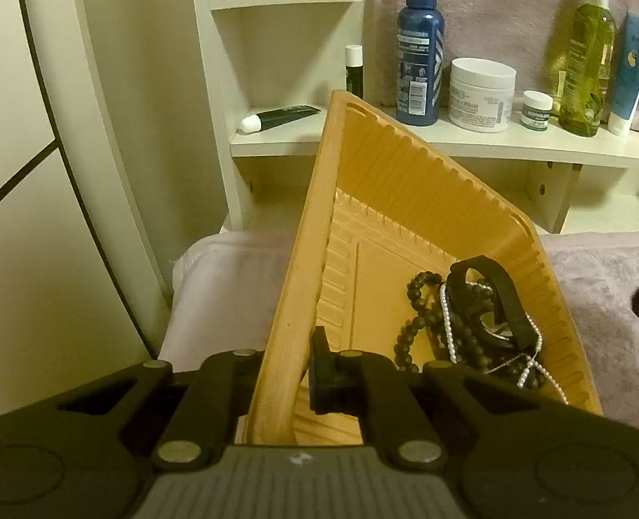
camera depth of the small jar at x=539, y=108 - 32.9 cm.
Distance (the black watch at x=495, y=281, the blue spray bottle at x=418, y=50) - 19.6 cm.
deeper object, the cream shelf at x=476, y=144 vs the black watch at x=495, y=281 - The cream shelf.
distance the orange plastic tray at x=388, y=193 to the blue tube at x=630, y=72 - 31.2 cm.
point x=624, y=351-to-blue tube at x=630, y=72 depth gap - 4.6 cm.
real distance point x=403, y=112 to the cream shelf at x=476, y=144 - 7.2 cm.
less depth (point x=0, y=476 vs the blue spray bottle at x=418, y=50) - Point x=0, y=476.
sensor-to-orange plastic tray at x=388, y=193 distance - 31.3 cm.
